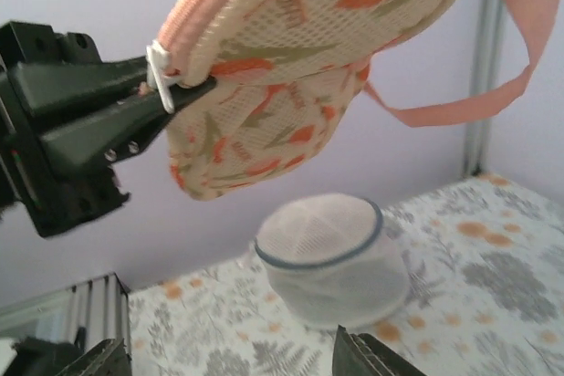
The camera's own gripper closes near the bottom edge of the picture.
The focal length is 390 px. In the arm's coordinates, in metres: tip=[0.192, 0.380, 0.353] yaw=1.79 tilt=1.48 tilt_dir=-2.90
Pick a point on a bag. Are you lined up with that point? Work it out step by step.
Bag: at (287, 49)
Where the gripper would land if lowered straight down: below the image
Offset right in the image ≈ 0.028 m
Offset up in the image ≈ 0.098 m
Image right, in the arm's axes = (cos(yaw), sin(yaw)) = (cos(1.79), sin(1.79)) = (-0.217, 0.976)
Image up, in the arm's axes = (-sin(yaw), cos(yaw)) = (-0.976, -0.217)
Move = offset right × image right + offset up × image up = 0.028 × (-0.217, 0.976) + 0.098 × (-0.976, -0.217) = (-0.102, 0.006) m
New position = tip + move = (0.192, 0.380) + (-0.102, 0.006) = (0.090, 0.386) m
Distance to move = √((-0.102)² + 0.006²) = 0.102 m
Lined up (within 0.02 m)? 0.102 ≥ 0.02, so no
